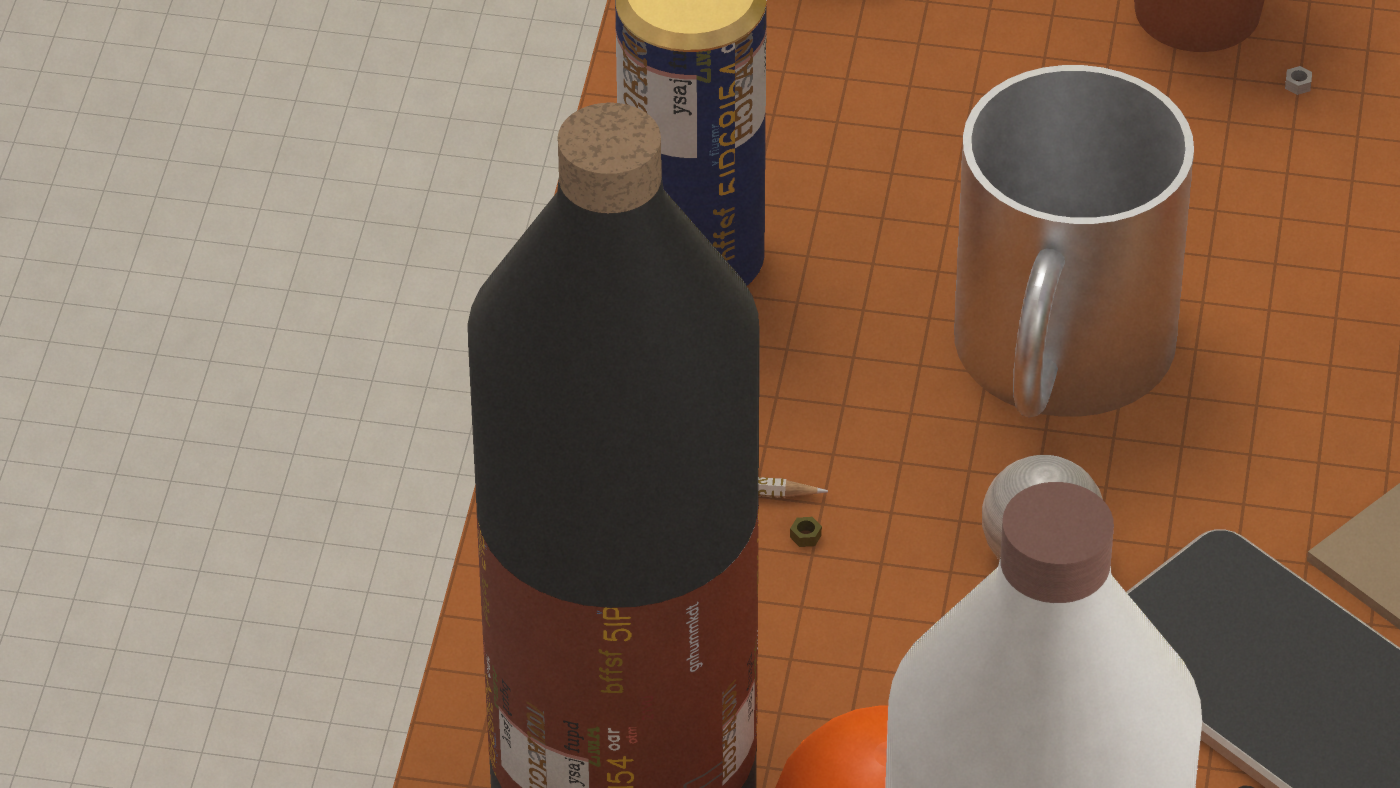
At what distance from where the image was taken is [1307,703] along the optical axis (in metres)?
1.740

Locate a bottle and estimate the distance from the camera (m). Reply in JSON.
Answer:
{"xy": [617, 483], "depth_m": 1.535}

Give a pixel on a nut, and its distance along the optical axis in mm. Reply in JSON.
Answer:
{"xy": [1301, 84], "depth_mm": 1957}

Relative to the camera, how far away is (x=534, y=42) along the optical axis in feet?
9.881

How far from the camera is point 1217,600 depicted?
5.815ft

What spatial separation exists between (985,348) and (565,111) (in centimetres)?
115.5

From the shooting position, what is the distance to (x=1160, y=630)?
1763 mm

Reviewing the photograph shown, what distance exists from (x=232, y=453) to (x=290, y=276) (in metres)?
0.137

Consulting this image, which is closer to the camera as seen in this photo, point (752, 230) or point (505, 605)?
point (505, 605)

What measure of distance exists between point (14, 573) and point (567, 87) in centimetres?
47.2

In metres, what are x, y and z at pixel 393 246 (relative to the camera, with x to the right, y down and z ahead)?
(-0.172, -0.083, 2.895)

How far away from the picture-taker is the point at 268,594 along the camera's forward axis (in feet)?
8.906

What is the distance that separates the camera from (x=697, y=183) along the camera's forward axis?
72.17 inches

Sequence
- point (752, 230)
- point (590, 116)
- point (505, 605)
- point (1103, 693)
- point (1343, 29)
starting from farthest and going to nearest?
point (1343, 29)
point (752, 230)
point (505, 605)
point (590, 116)
point (1103, 693)

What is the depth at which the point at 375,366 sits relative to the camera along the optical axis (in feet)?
9.285

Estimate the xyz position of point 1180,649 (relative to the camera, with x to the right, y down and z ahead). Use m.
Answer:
(0.164, 0.087, 1.757)

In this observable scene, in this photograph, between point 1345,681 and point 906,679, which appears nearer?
point 906,679

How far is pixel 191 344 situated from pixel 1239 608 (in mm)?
1174

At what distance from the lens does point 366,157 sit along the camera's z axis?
2945mm
